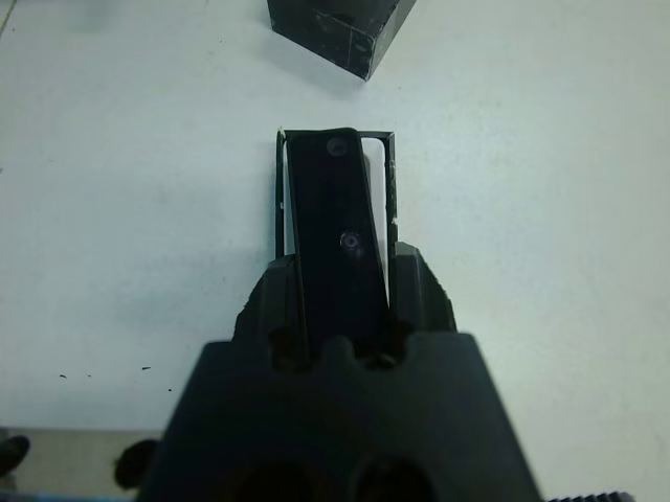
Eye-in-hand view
Is the spot at pixel column 422, row 109 out past 6.7 centimeters from the camera? Return JSON. -> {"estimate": true}
Give the 3D distance separating the spot at pixel column 87, row 254 and the spot at pixel column 422, row 109. Use cm. Return JSON. -> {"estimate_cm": 17.4}
The spot at pixel column 91, row 89 and the spot at pixel column 631, row 94: distance (cm)? Return JSON. -> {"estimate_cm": 27.9}
From the camera, how far is the spot at pixel column 389, row 17 (cm)? Return JSON. -> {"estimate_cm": 13.1}
depth from camera for the spot at pixel column 48, row 302
Use cm. Return JSON. -> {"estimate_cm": 13.9}
